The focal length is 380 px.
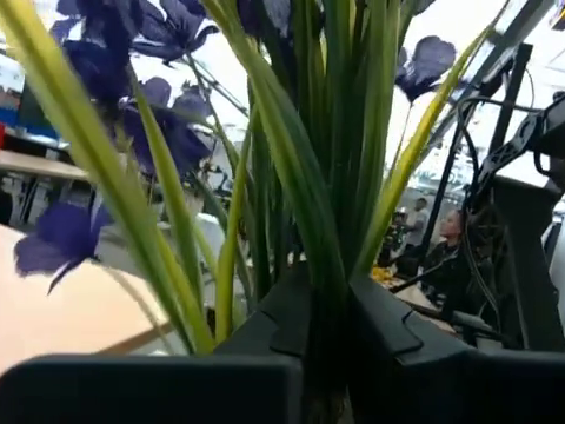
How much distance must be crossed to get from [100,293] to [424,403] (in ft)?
2.315

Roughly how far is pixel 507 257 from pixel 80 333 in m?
0.525

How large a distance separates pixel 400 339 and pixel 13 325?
0.562m

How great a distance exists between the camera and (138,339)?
542mm

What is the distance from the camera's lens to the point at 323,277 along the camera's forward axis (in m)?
0.092

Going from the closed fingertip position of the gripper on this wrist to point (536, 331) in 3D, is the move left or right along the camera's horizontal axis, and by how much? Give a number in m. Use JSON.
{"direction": "right", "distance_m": 0.213}

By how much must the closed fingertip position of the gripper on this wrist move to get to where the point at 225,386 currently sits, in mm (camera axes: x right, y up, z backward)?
(-18, 4, 75)

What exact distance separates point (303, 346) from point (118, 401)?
32 mm

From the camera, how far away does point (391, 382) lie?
0.060 metres

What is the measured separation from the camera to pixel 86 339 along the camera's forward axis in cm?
49.5

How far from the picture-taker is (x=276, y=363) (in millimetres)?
35

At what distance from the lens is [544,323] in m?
0.334

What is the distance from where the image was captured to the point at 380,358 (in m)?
0.064

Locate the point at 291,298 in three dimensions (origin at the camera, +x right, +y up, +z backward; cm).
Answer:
(0.2, -1.8, -7.9)

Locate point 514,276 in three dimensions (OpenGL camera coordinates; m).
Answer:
(0.227, -0.063, -0.364)

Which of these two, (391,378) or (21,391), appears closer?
(21,391)

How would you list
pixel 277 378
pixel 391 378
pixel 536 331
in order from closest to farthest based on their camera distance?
1. pixel 277 378
2. pixel 391 378
3. pixel 536 331

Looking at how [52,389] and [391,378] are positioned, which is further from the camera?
[391,378]

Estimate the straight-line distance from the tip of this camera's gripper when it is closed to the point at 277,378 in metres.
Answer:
0.076

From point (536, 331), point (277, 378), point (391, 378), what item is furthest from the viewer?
point (536, 331)

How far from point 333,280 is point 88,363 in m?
0.064

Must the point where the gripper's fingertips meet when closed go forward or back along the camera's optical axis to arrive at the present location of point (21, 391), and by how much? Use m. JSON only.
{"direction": "back", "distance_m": 0.074}

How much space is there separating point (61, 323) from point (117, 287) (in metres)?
0.188

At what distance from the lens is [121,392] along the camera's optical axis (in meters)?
0.035

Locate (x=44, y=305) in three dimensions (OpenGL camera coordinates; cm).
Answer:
(-34.7, -13.6, -55.7)

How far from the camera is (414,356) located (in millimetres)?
58
